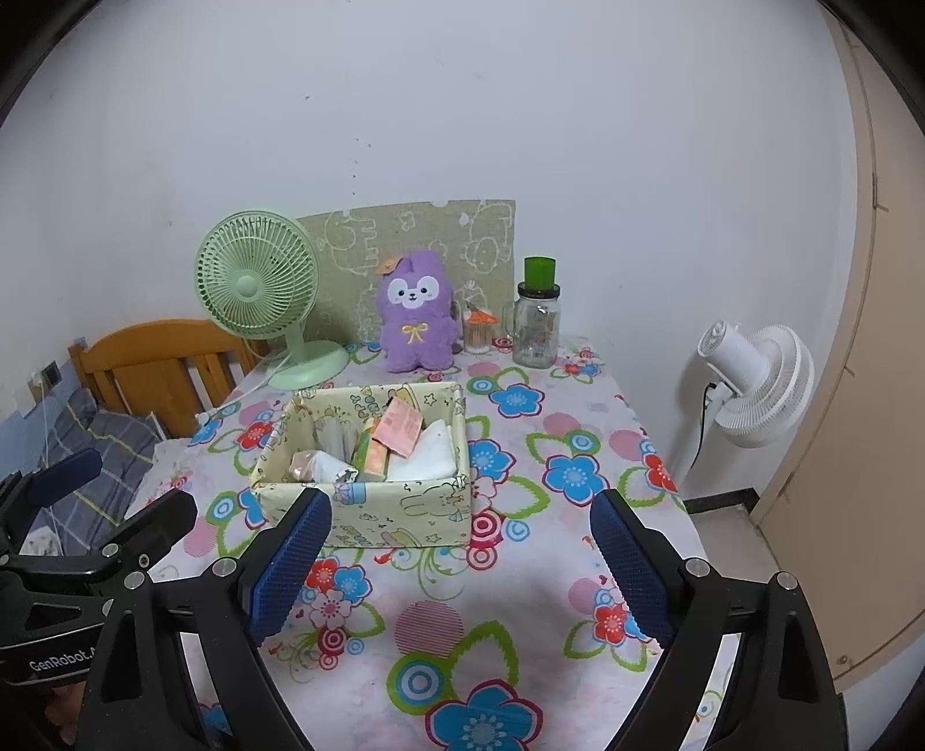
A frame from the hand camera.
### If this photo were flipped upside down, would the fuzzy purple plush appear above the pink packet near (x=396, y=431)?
No.

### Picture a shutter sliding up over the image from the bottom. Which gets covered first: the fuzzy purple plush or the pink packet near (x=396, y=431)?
The pink packet.

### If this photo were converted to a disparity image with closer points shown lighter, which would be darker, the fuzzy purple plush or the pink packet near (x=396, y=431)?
The fuzzy purple plush.

